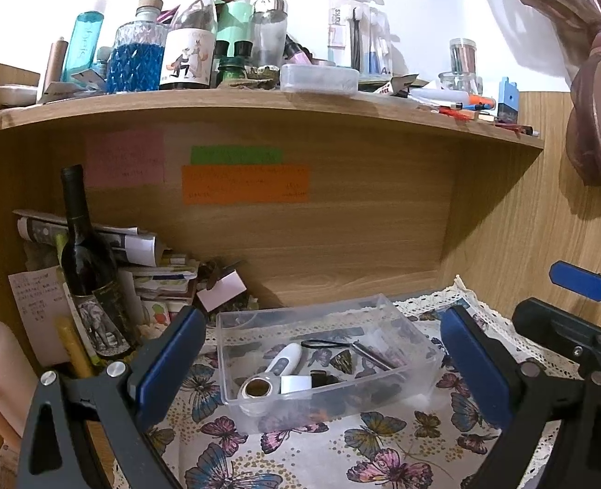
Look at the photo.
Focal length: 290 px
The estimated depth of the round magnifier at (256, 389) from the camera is 0.300 metres.
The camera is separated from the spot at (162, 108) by 0.192 metres.
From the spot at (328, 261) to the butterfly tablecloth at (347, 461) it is 0.352 metres.
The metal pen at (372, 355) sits 0.394 metres from the camera.
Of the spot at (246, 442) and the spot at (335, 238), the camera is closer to the spot at (246, 442).
